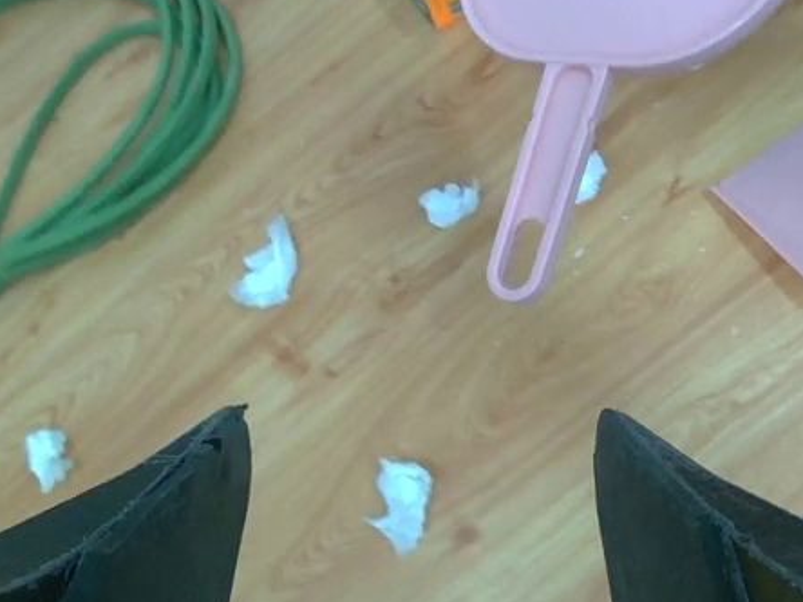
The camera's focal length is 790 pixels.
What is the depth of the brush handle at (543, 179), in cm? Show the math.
True size ≈ 2.2 cm
Opposite edges: (514, 171), (578, 190)
Size in the image = √((578 - 514)² + (190 - 171)²) = 67 px
Depth = focal length · true size / size in the image = 790 · 2.2 / 67 = 25.9 cm
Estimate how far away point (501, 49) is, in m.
0.27
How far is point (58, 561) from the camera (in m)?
0.07
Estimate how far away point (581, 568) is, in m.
0.48
